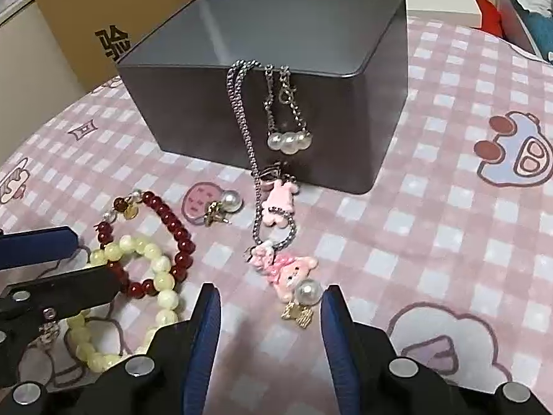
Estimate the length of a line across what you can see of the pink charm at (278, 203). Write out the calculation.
True size ≈ 2.3 cm
Opposite edges: (273, 226), (284, 182)
Size in the image = √((284 - 273)² + (226 - 182)²) = 45 px
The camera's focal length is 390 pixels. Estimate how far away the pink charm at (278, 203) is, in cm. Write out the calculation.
Distance = focal length × true size / size in the image = 390 × 2.3 / 45 = 19.9 cm
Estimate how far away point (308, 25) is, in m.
0.192
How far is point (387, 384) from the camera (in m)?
0.071
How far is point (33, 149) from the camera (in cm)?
29.3
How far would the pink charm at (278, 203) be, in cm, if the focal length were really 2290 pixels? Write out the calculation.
Distance = focal length × true size / size in the image = 2290 × 2.3 / 45 = 117.0 cm
